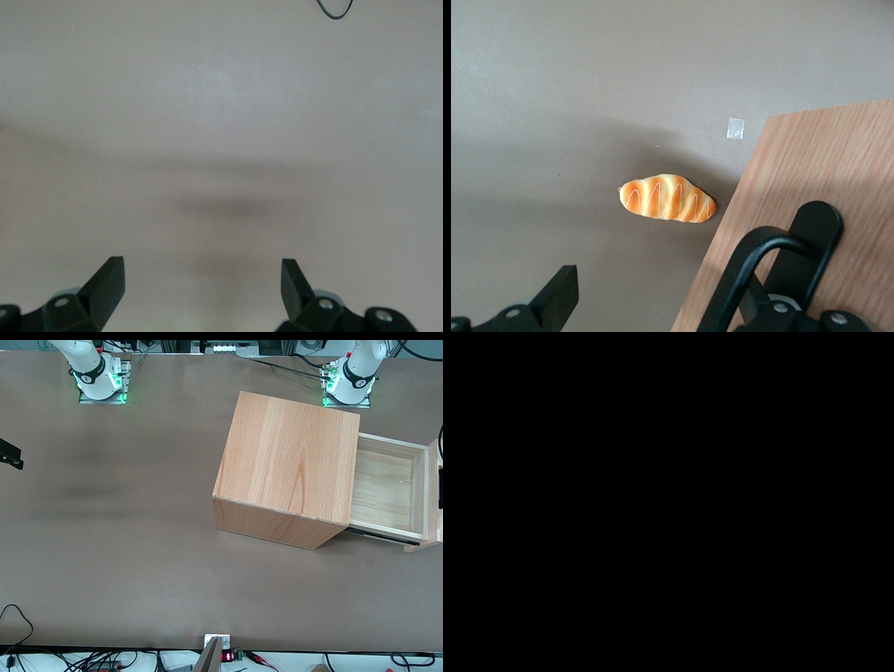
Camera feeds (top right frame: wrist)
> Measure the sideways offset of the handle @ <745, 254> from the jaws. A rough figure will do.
That's 44 mm to the right.
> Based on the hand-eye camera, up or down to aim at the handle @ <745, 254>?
Up, as the camera sees it.
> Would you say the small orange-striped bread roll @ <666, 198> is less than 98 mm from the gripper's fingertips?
Nope
